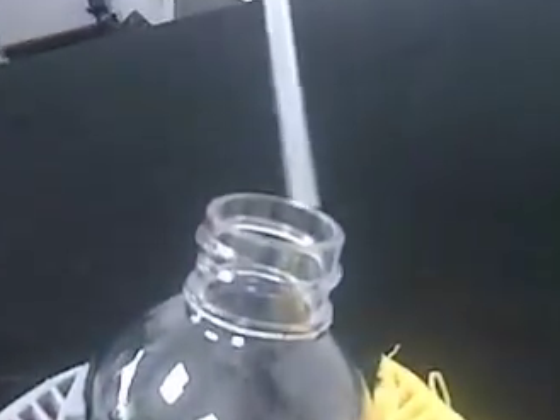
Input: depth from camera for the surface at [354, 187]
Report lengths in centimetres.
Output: roughly 48.5 centimetres
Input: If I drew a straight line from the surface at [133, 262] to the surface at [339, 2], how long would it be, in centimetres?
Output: roughly 43.9 centimetres
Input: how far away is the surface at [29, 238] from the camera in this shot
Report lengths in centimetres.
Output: roughly 44.1 centimetres
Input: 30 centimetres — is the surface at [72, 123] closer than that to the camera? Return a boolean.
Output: false
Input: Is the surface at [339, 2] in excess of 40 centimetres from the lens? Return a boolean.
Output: true
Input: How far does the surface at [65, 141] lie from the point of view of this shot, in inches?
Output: roughly 21.3 inches
